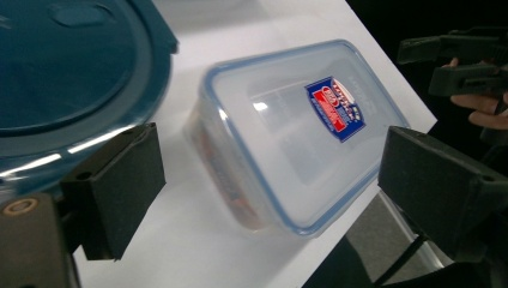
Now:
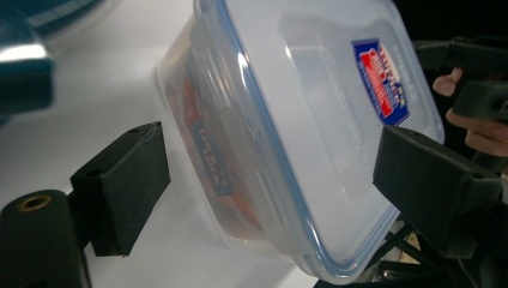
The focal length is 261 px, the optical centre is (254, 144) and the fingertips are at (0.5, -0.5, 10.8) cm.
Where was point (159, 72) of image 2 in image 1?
[186, 128]
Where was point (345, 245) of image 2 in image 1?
[308, 216]
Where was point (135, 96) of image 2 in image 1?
[174, 146]
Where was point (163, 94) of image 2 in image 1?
[190, 142]
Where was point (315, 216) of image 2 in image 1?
[281, 199]
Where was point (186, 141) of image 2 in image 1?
[207, 168]
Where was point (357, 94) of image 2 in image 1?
[311, 121]
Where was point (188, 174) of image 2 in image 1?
[212, 190]
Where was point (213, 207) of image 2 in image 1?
[231, 209]
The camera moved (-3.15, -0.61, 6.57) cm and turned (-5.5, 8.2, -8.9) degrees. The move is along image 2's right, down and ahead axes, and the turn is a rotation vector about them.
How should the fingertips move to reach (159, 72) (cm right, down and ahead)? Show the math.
Same point in image 1: (186, 128)
Lens distortion: small, but there's too little parallax to triangulate reliably
Depth by eye ≈ 14.1 cm
Right of the camera = (x − centre x) × depth ÷ focal length = (159 − 254) × 14.1 ÷ 261 = -5.1 cm
Down from the camera = (y − centre y) × depth ÷ focal length = (72 − 144) × 14.1 ÷ 261 = -3.9 cm
From the fingertips = (right, down, depth) − fingertips = (-5.1, -3.9, 14.1) − (0.5, -0.5, 10.8) = (-5.6, -3.4, 3.3) cm
Between the fingers? no
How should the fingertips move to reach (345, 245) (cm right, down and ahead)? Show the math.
Same point in image 1: (308, 216)
Lens distortion: small
Without the rotation = (308, 216) rotated by (5.5, -8.2, 8.9) degrees = (260, 193)
Shift in x = 260 − 345 = -85 px
Pixels from centre = 260 − 254 = 6 px
Depth = (focal length × move right − pixels from centre × move ahead) ÷ shift = (261 × (-3.15) − 6 × 6.57) ÷ (-85) = (-822.15 − 39.42) ÷ (-85) = -861.57 ÷ (-85) = 10.1 cm
Right of the camera = (x − centre x) × depth ÷ focal length = (345 − 254) × 10.1 ÷ 261 = 3.5 cm
Down from the camera = (y − centre y) × depth ÷ focal length = (245 − 144) × 10.1 ÷ 261 = 3.9 cm
From the fingertips = (right, down, depth) − fingertips = (3.5, 3.9, 10.1) − (0.5, -0.5, 10.8) = (3.0, 4.4, -0.7) cm
Between the fingers? no
